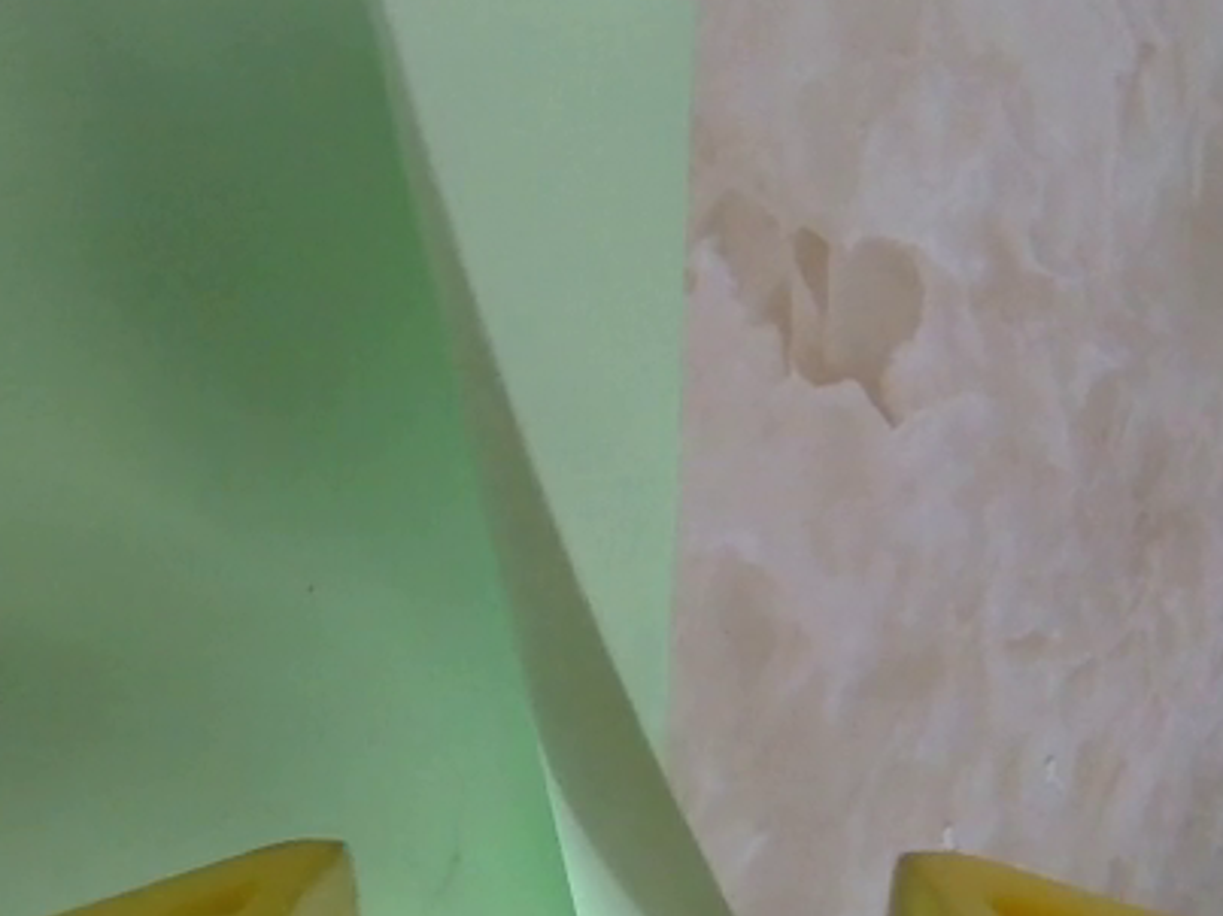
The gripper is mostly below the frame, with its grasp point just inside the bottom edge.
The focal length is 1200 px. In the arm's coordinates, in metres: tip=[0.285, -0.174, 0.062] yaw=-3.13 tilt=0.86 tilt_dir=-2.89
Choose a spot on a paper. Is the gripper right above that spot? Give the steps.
Paper: at (192, 614)
Going straight down, the gripper lands at: (273, 711)
Error right in the picture ≈ -0.008 m
Error up in the picture ≈ 0.013 m
Picture right, in the arm's axes = (cos(yaw), sin(yaw)) = (cos(-3.13), sin(-3.13)) = (-1.000, -0.012)
Picture up, in the arm's axes = (-sin(yaw), cos(yaw)) = (0.012, -1.000)
Move = error right · picture right + error up · picture up = -0.008 · (-1.000, -0.012) + 0.013 · (0.012, -1.000) = (0.008, -0.013) m
Goal = tip + move = (0.285, -0.174) + (0.008, -0.013) = (0.293, -0.187) m
Distance to move = √(0.008² + (-0.013)²) = 0.015 m
Lined up (within 0.02 m)? 0.015 < 0.02, so yes
